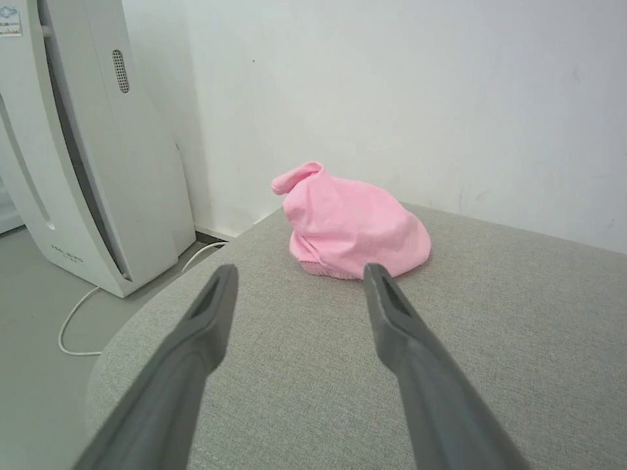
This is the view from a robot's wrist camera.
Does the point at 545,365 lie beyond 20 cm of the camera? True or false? True.
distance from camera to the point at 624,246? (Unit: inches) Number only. 22.6
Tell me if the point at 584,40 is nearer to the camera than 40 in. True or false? True.
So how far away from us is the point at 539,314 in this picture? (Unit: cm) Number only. 31.2
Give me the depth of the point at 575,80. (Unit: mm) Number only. 506
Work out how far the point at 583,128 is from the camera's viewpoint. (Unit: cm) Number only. 52.9
